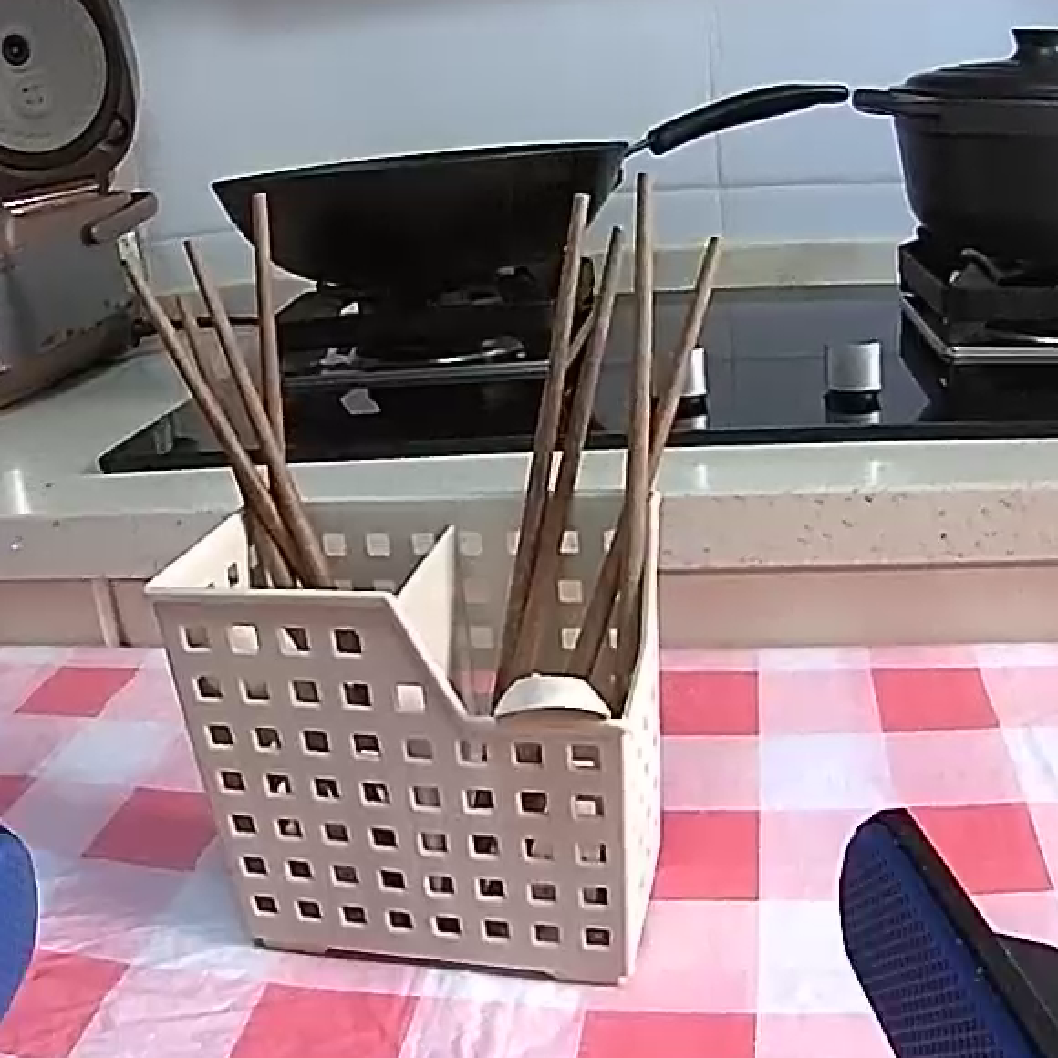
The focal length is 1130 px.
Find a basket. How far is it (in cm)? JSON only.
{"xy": [389, 818], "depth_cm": 34.8}
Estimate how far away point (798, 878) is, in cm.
39.1
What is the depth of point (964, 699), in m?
0.48
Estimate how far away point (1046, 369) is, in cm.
64.4
